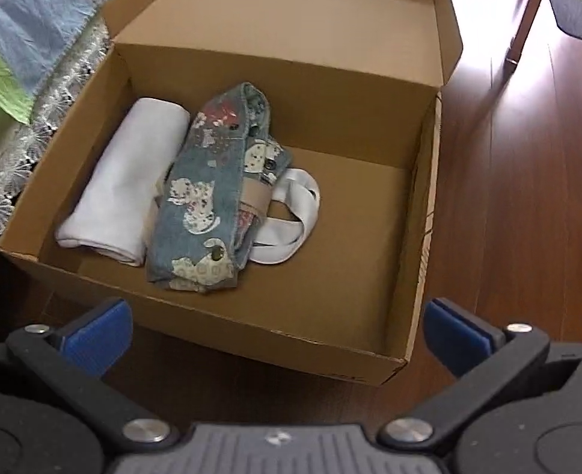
Distance from camera: which is greater, pixel (183, 17) or pixel (546, 206)? Answer in JSON.
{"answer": "pixel (546, 206)"}

How distant is pixel (471, 246) from pixel (183, 17) in centimetres? A rough figure will do. Answer in JSON.
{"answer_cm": 49}

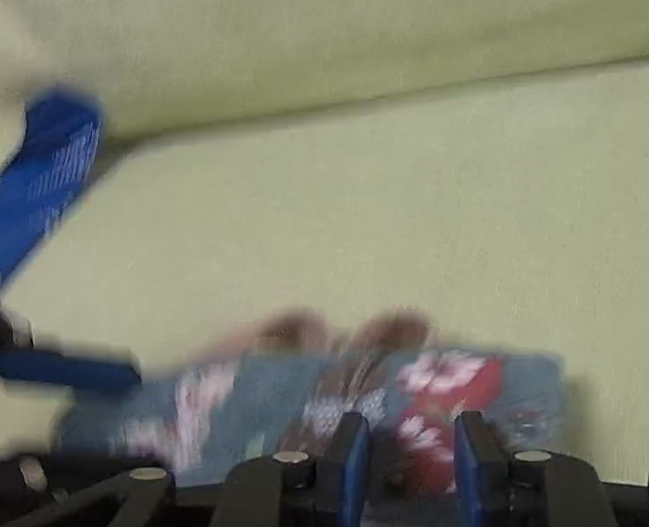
Distance from camera: which is greater, pixel (588, 132) or pixel (312, 128)? Answer in JSON.
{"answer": "pixel (312, 128)"}

How distant is pixel (433, 286) from pixel (312, 128) in centimetres? A rough figure will do. Answer in JSON.
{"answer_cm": 24}

